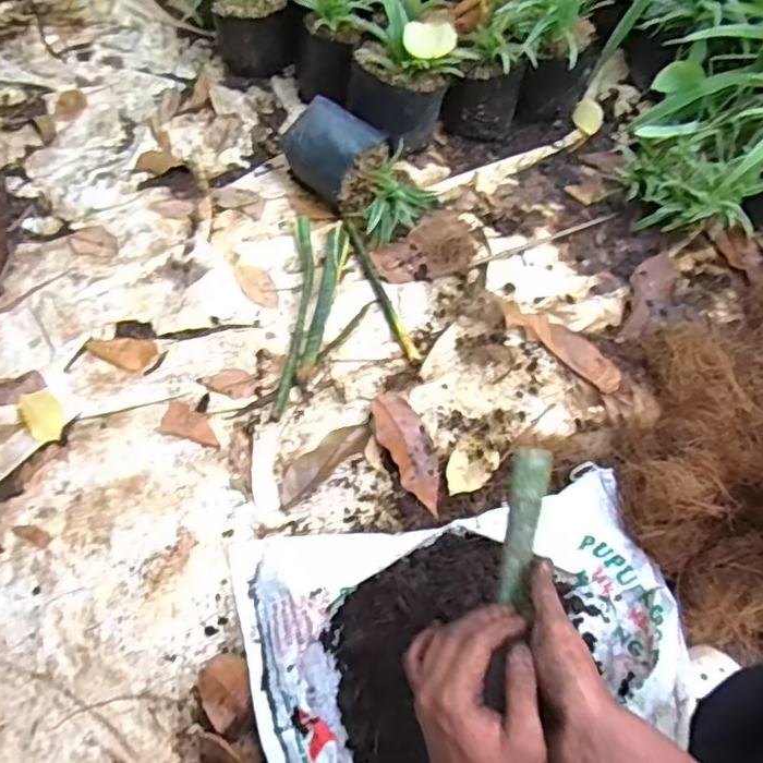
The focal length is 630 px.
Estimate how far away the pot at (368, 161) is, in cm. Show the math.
Edges: (298, 116), (419, 220)
Real span ≈ 23.1 cm
Apparent span = sqrt((419 - 298)^2 + (220 - 116)^2) = 160 px
Distance = focal length * real span / apparent span = 630 * 23.1 / 160 = 91.0 cm
